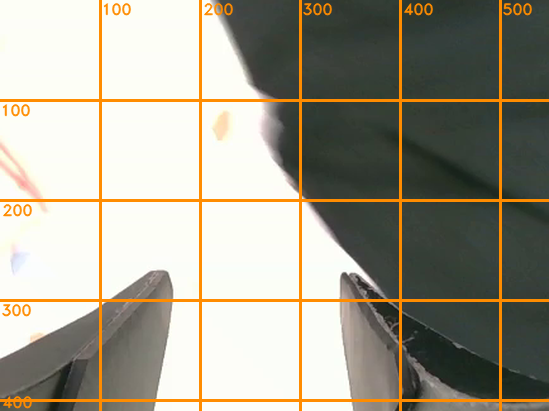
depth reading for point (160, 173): 21.5 cm
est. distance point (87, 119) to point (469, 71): 16.4 cm
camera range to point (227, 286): 22.7 cm
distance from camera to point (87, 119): 20.9 cm
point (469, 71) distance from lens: 20.7 cm
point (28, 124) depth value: 20.9 cm
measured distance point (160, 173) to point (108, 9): 7.0 cm
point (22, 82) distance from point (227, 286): 12.3 cm
